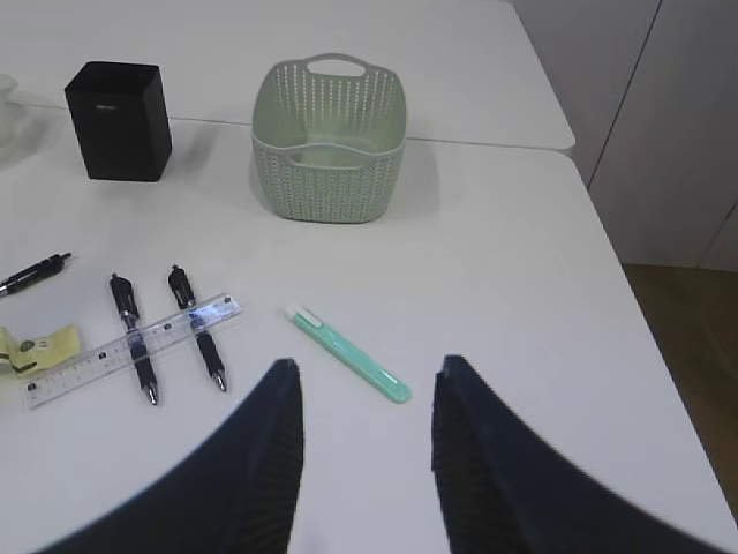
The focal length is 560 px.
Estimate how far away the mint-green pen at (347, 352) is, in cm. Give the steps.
Physical size ≈ 12.7 cm
Opposite edges: (288, 307), (408, 400)
Apparent size = √((408 − 288)² + (400 − 307)²) = 152 px
Distance = focal length × physical size / apparent size = 560 × 12.7 / 152 = 46.8 cm
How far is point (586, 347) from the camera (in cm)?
48.2
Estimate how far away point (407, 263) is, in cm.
54.8
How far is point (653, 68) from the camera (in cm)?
128.8
